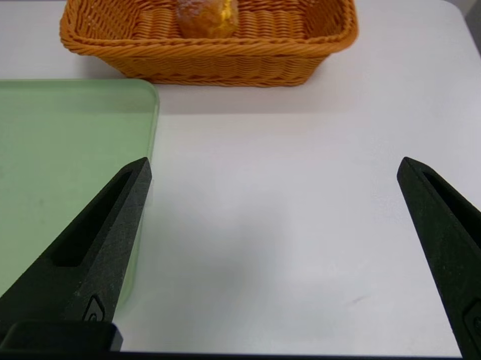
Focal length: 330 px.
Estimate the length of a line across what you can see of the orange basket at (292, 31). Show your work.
Real span ≈ 28.2 cm
Opposite edges: (62, 43), (351, 43)
Apparent span = 351 − 62 = 289 px
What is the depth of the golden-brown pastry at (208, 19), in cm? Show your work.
Real span ≈ 7.6 cm
Opposite edges: (177, 19), (238, 19)
Apparent span = 238 − 177 = 61 px
Depth = focal length × real span ÷ apparent span = 330 × 7.6 ÷ 61 = 41.1 cm
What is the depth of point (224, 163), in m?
0.350
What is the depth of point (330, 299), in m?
0.288
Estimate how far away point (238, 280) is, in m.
0.296
